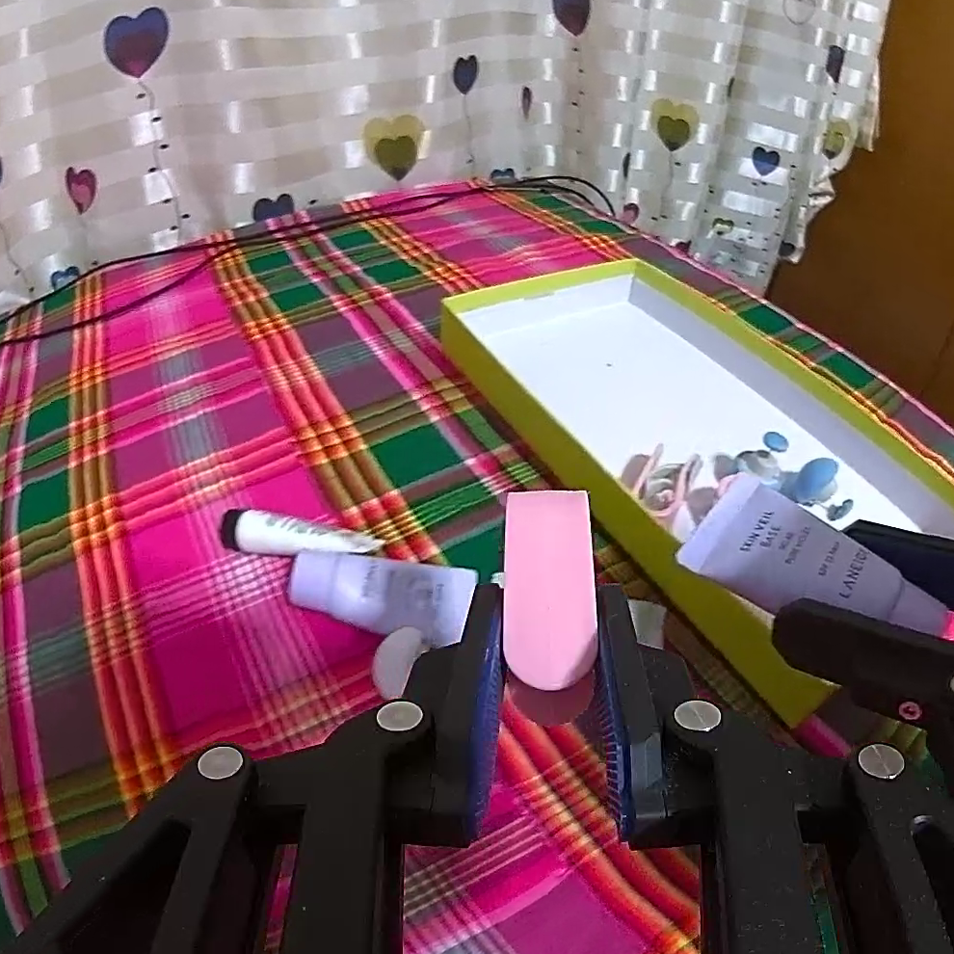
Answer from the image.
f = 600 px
Question: What's the minimum gripper opening that fits around the pink clip seen at <549, 585>?
Answer: 0.018 m

Question: How far is the plaid tabletop seen at <108, 460> from where the picture was taken?
Answer: 0.255 m

Question: So how far is the plaid tabletop seen at <108, 460> from the Laneige tube seen at <802, 556>?
Answer: 0.326 m

Question: Between the pink clip seen at <549, 585> and the small white tube seen at <291, 532>, what's the distance?
Answer: 0.146 m

Question: Which is further off, the pink clip seen at <549, 585> or the small white tube seen at <291, 532>?
Answer: The small white tube

